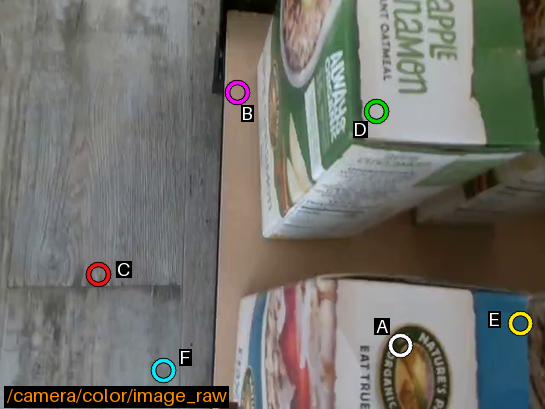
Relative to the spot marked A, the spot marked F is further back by 25.7 cm.
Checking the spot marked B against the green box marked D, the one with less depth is the green box marked D.
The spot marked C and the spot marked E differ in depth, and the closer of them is the spot marked E.
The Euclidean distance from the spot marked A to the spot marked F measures 29.8 cm.
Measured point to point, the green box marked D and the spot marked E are 7.7 cm apart.
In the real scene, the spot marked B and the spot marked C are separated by 18.1 cm, point to point.
